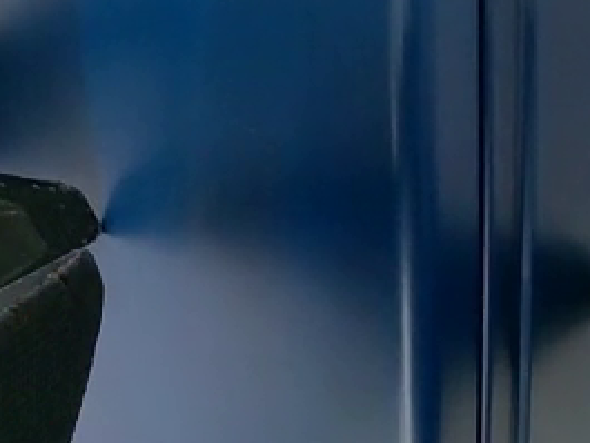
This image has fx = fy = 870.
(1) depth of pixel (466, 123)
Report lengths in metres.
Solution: approximately 0.12 metres
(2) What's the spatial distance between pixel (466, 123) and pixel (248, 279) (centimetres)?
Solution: approximately 5 centimetres
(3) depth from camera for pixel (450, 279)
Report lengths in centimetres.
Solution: approximately 12 centimetres
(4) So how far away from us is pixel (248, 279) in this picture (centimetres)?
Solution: approximately 15 centimetres
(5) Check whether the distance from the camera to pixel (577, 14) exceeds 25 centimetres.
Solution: no
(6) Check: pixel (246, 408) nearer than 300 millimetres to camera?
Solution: yes
